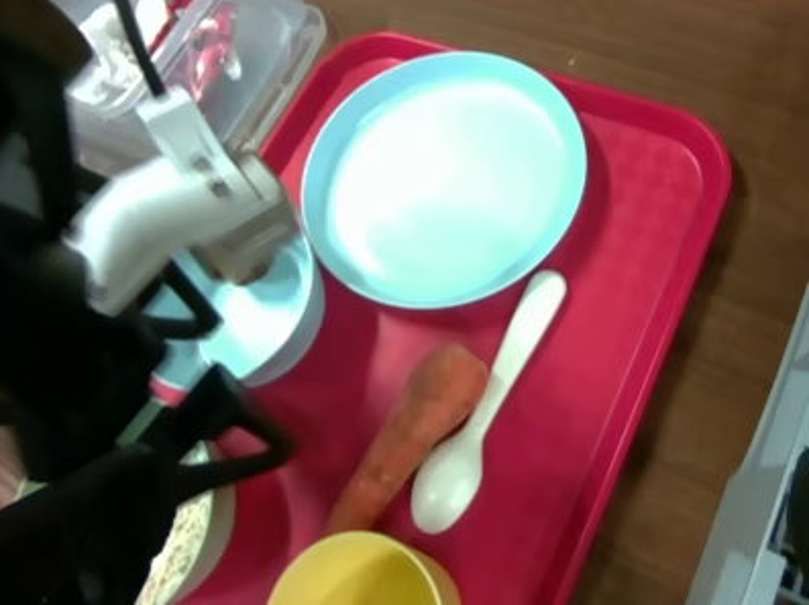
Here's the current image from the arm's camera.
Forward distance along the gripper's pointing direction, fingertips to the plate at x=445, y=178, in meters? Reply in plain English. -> To be level with the plate at x=445, y=178, the gripper must still advance 0.337 meters.
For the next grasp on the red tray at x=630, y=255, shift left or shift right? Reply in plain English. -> To center on the red tray at x=630, y=255, the arm must translate right.
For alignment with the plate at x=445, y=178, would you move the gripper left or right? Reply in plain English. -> The plate at x=445, y=178 lies to the gripper's left.
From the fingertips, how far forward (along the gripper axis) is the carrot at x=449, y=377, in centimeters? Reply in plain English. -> Ignoring sideways offset, the carrot at x=449, y=377 is ahead of the fingertips along the gripper's axis by 20.9 centimeters.
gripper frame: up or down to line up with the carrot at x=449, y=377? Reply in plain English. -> In the gripper's frame, pointing straight at the carrot at x=449, y=377 requires the gripper to move down.
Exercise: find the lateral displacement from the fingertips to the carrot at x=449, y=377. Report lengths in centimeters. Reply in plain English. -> To be in line with the carrot at x=449, y=377, the fingertips should slide 1.5 centimeters to the left.
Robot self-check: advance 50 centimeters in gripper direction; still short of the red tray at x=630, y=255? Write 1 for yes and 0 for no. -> 0
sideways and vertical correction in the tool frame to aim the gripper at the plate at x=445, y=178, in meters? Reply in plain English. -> To line the gripper up with the plate at x=445, y=178 in its own frame, it should move 0.023 meters to the left and 0.073 meters down.
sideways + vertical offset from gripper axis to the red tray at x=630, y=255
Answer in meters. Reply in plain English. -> The alignment correction needed for the red tray at x=630, y=255 in the end effector's frame is 0.089 meters to the right and 0.100 meters down.
